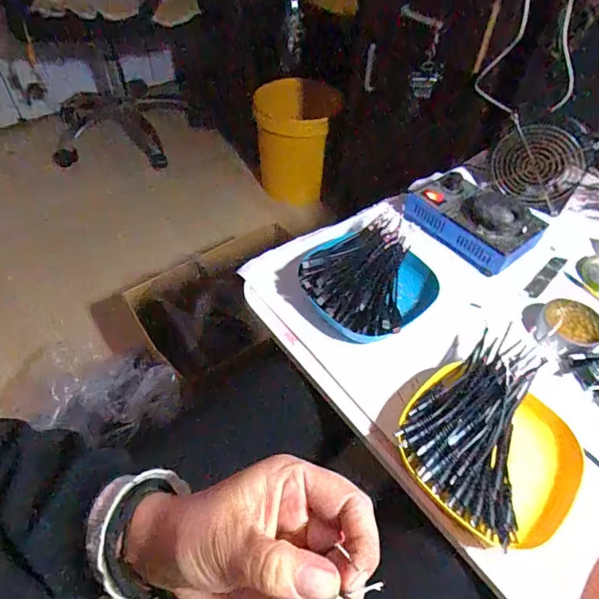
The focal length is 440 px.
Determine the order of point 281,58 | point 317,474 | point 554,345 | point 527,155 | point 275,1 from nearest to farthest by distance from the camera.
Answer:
point 317,474, point 554,345, point 527,155, point 275,1, point 281,58

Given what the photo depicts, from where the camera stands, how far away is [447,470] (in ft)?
1.157

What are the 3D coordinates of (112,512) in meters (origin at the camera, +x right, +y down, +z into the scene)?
(-0.108, 0.123, 0.253)

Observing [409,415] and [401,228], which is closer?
[409,415]

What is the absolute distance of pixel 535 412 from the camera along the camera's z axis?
0.400 meters

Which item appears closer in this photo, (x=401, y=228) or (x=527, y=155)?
(x=401, y=228)

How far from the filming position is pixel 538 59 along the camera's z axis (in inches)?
26.62

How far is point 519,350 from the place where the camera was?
410 mm

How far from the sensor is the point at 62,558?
0.918ft

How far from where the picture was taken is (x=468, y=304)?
497mm

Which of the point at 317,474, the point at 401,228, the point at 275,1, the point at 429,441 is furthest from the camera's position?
the point at 275,1

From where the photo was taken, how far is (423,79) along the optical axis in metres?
0.837

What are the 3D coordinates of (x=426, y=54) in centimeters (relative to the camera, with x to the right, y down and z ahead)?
(23.4, -45.0, 79.8)

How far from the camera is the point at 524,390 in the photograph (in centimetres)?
39.3

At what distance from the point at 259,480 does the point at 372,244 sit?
0.341 m

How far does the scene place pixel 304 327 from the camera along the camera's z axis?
48.2cm

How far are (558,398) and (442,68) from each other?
65.9 centimetres

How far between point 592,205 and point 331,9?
25.45 inches

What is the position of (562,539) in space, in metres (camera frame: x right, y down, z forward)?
(0.210, 0.192, 0.350)

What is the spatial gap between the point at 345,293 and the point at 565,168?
1.204 ft

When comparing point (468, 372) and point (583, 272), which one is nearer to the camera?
point (468, 372)

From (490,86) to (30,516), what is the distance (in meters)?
0.821
